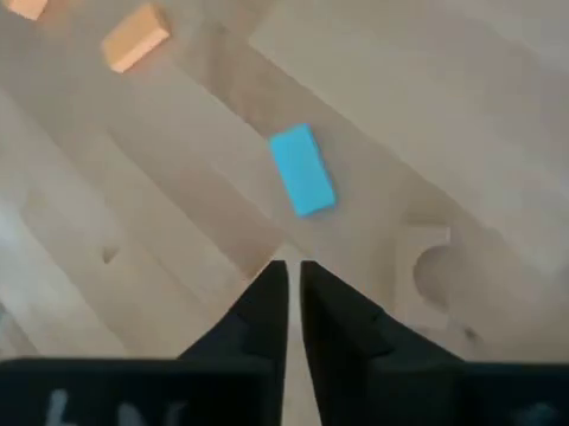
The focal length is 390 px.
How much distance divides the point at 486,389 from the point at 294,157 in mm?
246

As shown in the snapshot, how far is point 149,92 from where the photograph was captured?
13.15 inches

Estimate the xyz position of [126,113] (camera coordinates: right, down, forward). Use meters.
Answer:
(-0.146, -0.092, 0.343)

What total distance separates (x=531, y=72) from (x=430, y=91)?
56 mm

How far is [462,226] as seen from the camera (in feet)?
0.841

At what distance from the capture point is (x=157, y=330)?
13.36 inches

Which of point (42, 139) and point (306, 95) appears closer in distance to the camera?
point (306, 95)

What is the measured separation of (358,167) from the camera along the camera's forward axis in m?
0.277

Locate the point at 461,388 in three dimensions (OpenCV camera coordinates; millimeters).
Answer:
(16, 16, 36)

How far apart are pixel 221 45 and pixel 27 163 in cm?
25.0

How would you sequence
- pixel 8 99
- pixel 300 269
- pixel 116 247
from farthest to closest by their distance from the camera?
pixel 8 99 → pixel 116 247 → pixel 300 269

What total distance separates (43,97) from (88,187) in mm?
112

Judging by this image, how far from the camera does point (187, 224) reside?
1.069ft

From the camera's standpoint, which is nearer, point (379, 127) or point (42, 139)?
point (379, 127)

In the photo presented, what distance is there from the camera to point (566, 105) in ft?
0.774

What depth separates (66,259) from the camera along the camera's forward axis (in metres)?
0.373

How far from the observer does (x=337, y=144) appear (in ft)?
0.924

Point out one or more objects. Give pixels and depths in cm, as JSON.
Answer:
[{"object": "teal block", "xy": [300, 172], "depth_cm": 27.5}]
